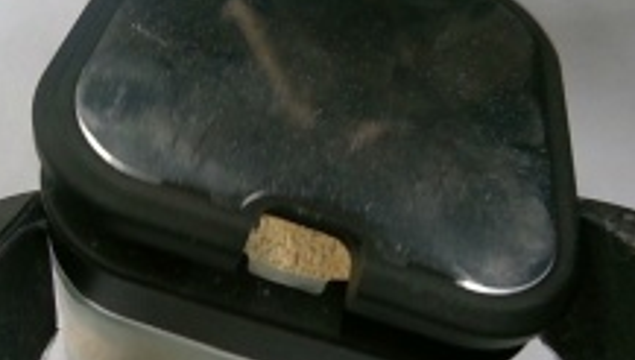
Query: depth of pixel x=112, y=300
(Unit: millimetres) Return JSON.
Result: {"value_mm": 75}
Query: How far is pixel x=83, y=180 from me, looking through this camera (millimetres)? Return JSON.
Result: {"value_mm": 69}
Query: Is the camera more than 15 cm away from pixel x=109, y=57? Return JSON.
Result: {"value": false}
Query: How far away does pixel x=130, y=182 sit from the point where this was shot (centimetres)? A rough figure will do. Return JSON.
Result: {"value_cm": 7}
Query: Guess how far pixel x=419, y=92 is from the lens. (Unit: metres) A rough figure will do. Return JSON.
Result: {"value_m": 0.09}
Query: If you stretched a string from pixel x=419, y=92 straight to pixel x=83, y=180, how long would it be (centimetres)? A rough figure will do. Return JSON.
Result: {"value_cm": 5}
